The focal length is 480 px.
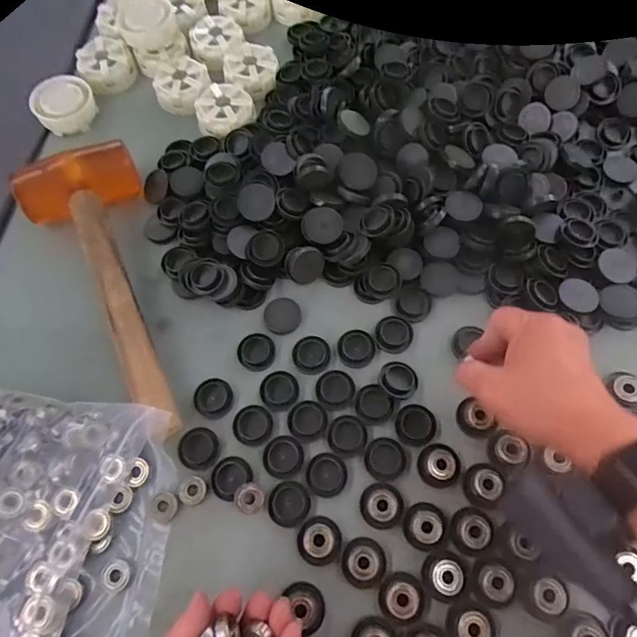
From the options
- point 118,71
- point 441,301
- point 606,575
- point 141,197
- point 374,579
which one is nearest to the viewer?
point 606,575

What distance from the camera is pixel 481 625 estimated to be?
32.0cm

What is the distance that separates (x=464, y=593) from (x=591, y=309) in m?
0.25

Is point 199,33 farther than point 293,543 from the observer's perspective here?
Yes

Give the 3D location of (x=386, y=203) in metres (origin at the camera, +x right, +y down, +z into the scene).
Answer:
(0.060, -0.101, 0.425)

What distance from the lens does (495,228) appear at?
1.420 feet

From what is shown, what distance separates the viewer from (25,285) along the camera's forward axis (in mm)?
516

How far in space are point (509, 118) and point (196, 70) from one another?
1.105 feet

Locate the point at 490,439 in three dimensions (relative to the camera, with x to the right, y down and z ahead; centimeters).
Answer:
(13.4, 9.5, 37.8)

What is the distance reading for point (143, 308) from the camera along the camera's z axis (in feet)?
1.38

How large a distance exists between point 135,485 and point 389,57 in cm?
48.7

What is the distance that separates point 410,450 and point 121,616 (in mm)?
238

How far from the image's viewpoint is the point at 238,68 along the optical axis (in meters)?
0.54

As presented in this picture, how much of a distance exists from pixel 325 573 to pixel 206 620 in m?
0.09

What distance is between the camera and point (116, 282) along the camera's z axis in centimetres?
41.2

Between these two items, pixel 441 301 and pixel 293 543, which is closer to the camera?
pixel 293 543

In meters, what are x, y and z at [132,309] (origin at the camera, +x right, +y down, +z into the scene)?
(-0.157, -0.008, 0.407)

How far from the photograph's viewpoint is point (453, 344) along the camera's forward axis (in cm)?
41.0

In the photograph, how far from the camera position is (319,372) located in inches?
16.08

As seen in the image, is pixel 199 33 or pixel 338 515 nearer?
pixel 338 515

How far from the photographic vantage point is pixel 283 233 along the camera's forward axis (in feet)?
1.46

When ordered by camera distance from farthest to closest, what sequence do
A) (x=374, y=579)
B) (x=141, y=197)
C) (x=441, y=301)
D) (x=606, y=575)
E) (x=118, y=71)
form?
(x=118, y=71) > (x=141, y=197) > (x=441, y=301) > (x=374, y=579) > (x=606, y=575)

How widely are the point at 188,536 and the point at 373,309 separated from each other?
0.760ft
